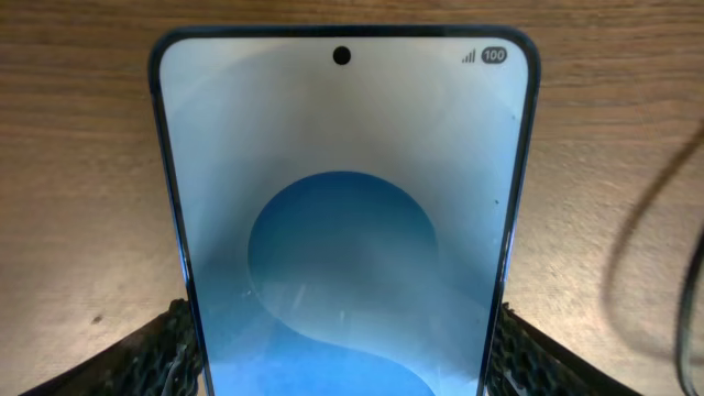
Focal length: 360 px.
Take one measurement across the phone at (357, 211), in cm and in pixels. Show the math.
Real size ≈ 7.4 cm
Edges: (173, 211), (516, 211)
Size in the image = 516 - 173 = 343 px
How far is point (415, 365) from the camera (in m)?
0.088
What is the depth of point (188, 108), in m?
0.069
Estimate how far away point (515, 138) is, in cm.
7.0
